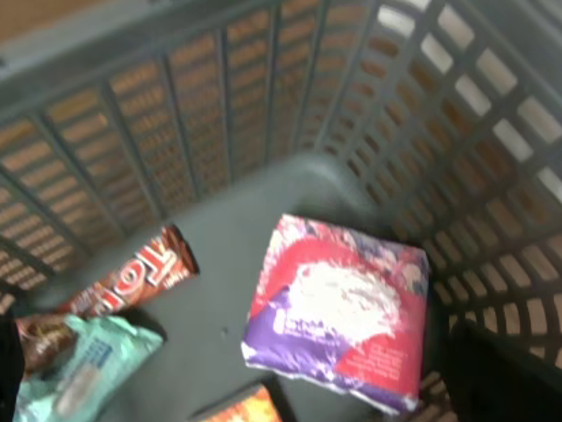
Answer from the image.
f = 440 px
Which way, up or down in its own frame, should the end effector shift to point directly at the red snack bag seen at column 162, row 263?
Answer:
down
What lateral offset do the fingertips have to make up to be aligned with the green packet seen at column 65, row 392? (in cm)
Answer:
12.8 centimeters left
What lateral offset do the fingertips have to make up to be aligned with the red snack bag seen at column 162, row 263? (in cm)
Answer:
6.3 centimeters left
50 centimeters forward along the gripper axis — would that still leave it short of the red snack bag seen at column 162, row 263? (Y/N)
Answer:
N
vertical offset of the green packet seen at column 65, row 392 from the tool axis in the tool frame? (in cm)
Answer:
21.9 centimeters down
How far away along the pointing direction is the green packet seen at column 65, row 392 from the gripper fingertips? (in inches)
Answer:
approx. 6.5 inches
